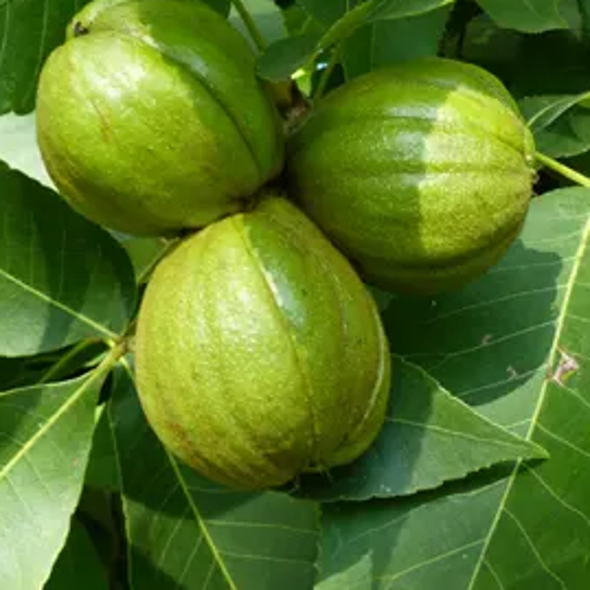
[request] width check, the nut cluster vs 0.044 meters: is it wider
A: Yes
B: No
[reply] A
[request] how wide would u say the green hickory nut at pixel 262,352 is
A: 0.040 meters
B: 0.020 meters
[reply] A
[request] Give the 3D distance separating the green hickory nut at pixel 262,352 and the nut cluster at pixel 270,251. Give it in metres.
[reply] 0.016 meters
